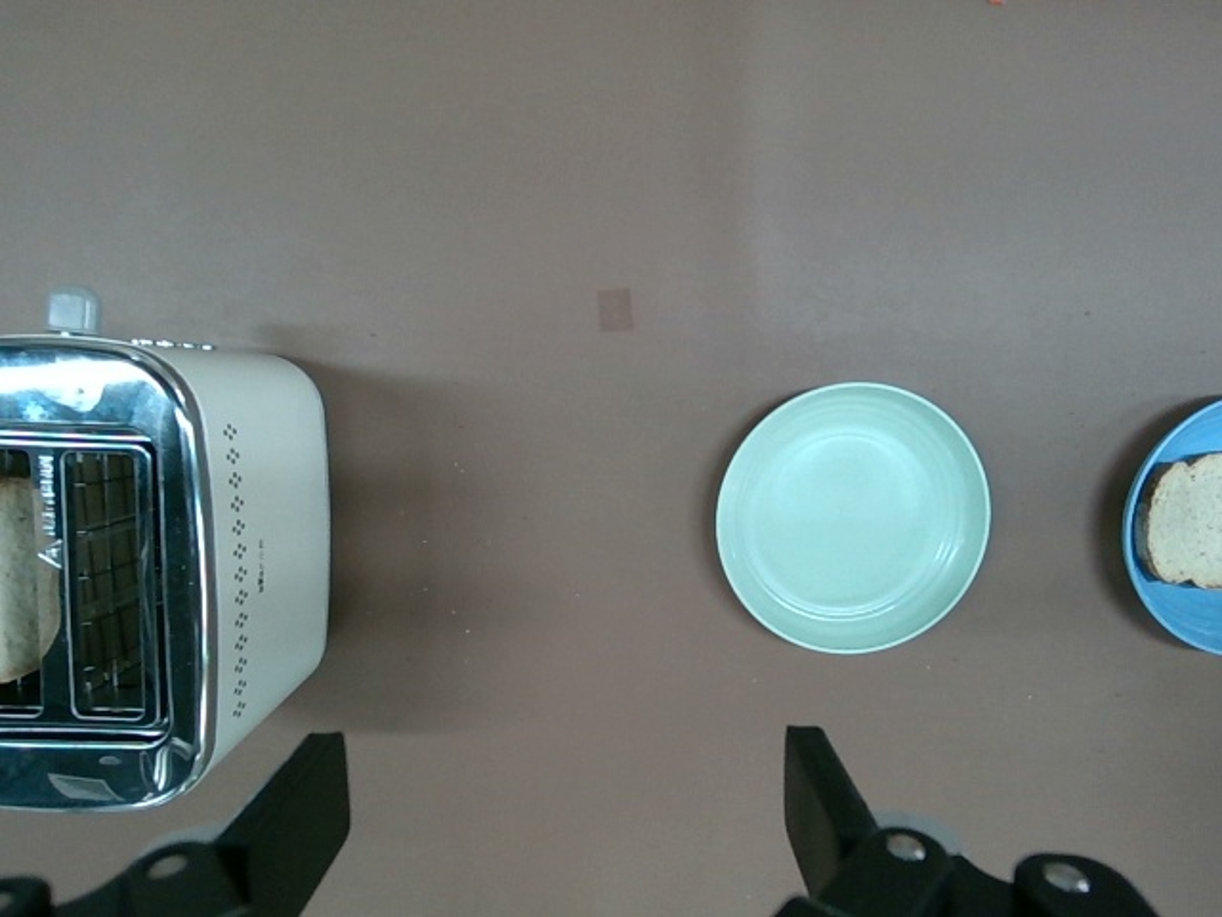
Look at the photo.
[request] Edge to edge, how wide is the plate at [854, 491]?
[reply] 8 inches
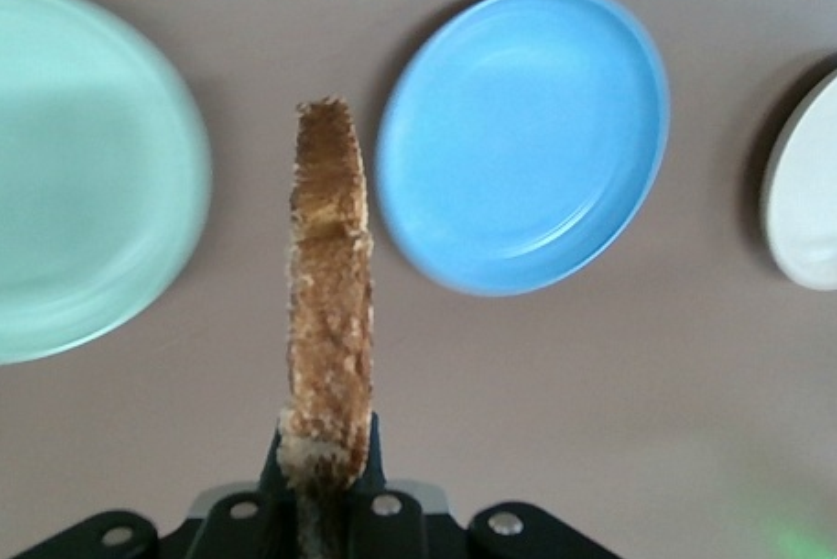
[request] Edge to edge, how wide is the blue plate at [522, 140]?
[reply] 8 inches
